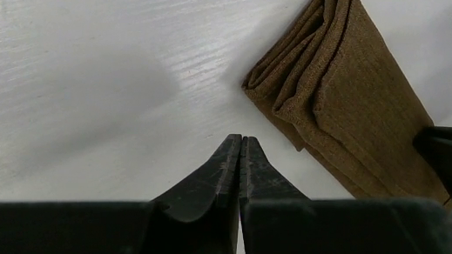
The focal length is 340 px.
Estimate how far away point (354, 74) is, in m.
0.213
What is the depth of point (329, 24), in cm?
19.6
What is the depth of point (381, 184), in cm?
27.1
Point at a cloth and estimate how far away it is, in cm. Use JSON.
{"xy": [331, 85], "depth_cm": 20.4}
